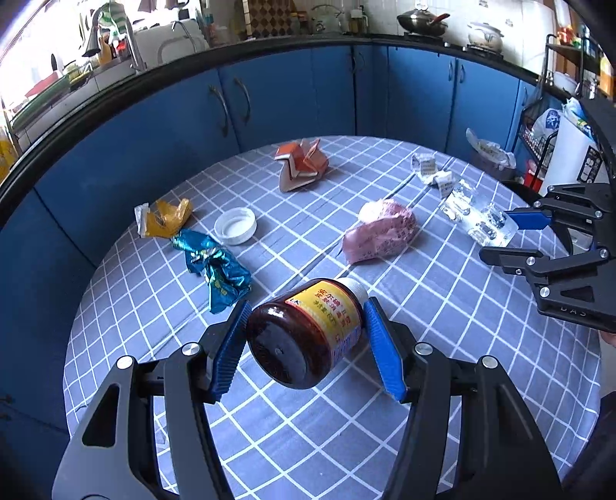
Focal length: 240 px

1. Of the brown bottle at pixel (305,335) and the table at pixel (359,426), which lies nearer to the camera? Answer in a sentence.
Of the brown bottle at pixel (305,335) and the table at pixel (359,426), the lower depth value goes to the brown bottle.
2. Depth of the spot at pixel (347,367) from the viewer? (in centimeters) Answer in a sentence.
The camera sees the spot at pixel (347,367) at a depth of 13 cm.
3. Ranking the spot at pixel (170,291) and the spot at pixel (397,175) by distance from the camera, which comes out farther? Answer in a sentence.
Seen from the camera, of the spot at pixel (170,291) and the spot at pixel (397,175) the further one is the spot at pixel (397,175).
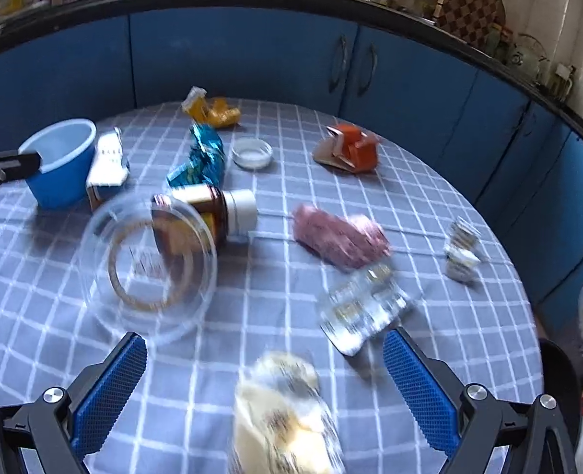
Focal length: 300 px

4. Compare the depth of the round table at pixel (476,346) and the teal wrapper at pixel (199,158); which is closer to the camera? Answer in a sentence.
Between the teal wrapper at pixel (199,158) and the round table at pixel (476,346), the nearer to the camera turns out to be the round table.
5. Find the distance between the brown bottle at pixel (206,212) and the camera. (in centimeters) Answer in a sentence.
From the look of it, the brown bottle at pixel (206,212) is 18 cm from the camera.
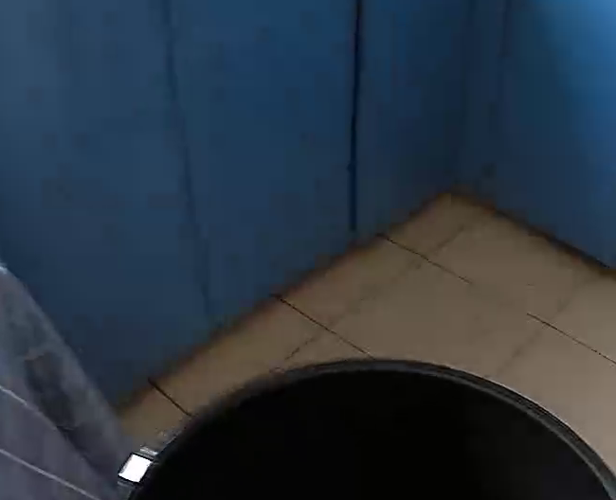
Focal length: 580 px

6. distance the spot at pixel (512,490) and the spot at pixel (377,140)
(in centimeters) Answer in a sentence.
The direct distance between the spot at pixel (512,490) and the spot at pixel (377,140) works out to 91 cm.
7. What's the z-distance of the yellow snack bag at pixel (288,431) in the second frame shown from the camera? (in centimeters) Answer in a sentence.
Seen from the camera, the yellow snack bag at pixel (288,431) in the second frame shown lies at a depth of 12 cm.
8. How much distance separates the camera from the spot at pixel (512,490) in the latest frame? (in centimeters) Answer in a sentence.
The estimated depth of the spot at pixel (512,490) in the latest frame from the camera is 25 cm.
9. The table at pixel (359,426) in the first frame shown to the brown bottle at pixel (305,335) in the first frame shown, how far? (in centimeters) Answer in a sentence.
Between the table at pixel (359,426) in the first frame shown and the brown bottle at pixel (305,335) in the first frame shown, the distance is 8 cm.
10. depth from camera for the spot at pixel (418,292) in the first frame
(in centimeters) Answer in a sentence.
The image puts the spot at pixel (418,292) in the first frame at a depth of 16 cm.
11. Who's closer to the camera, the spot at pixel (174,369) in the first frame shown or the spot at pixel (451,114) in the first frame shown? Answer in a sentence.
Between the spot at pixel (174,369) in the first frame shown and the spot at pixel (451,114) in the first frame shown, the lens is nearest to the spot at pixel (174,369) in the first frame shown.
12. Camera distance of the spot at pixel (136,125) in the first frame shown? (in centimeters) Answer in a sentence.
The camera is separated from the spot at pixel (136,125) in the first frame shown by 25 cm.
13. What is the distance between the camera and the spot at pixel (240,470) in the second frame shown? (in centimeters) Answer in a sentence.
The spot at pixel (240,470) in the second frame shown has a depth from the camera of 10 cm.
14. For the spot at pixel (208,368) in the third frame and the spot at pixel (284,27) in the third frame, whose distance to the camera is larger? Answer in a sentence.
Of the spot at pixel (208,368) in the third frame and the spot at pixel (284,27) in the third frame, the one farther from the camera is the spot at pixel (208,368) in the third frame.
